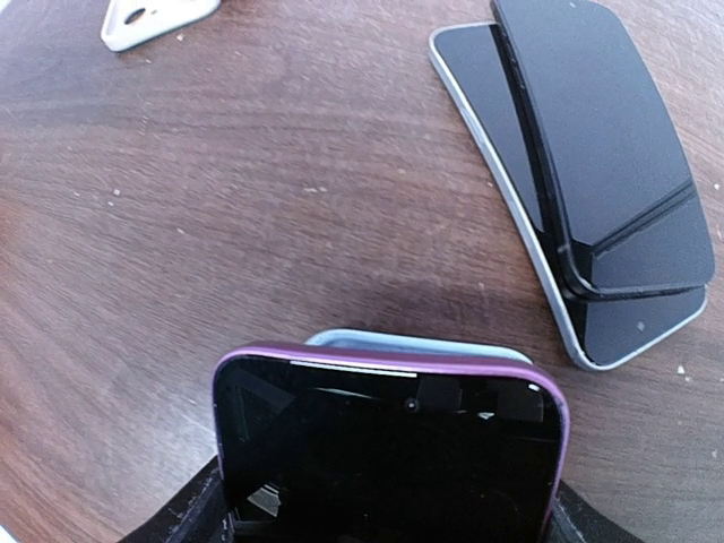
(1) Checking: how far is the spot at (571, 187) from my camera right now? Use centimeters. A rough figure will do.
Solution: Around 11 cm.
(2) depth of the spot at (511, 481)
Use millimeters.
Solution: The depth is 68 mm.
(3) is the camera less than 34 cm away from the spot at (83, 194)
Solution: Yes.
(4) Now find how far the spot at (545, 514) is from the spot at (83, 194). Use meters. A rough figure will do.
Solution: ~0.21 m
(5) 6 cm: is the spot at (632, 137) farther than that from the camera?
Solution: Yes.
